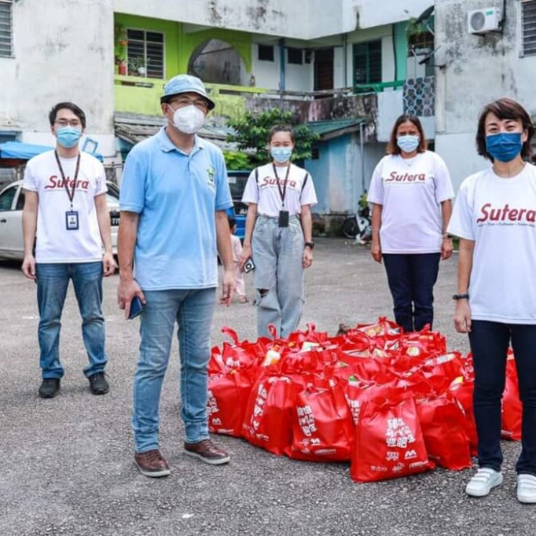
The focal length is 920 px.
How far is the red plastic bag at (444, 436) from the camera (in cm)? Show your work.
Endpoints: (437, 394), (454, 470)
Real size ≈ 39.1 cm
Size in the image = sqrt((454 - 437)^2 + (470 - 394)^2) = 78 px
Depth = focal length * real size / size in the image = 920 * 39.1 / 78 = 461.2 cm
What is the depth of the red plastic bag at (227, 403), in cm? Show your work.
Endpoints: (232, 369), (231, 436)
Real size ≈ 38.2 cm
Size in the image = sqrt((232 - 231)^2 + (436 - 369)^2) = 67 px
Depth = focal length * real size / size in the image = 920 * 38.2 / 67 = 524.5 cm
